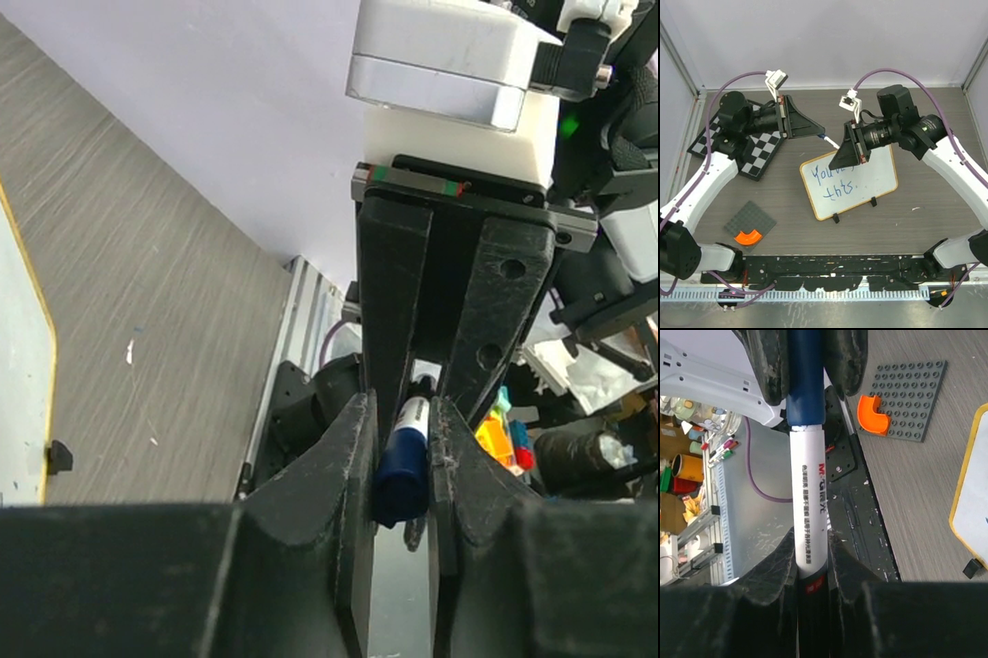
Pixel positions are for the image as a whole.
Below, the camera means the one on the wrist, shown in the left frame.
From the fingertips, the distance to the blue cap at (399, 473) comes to 3 cm.
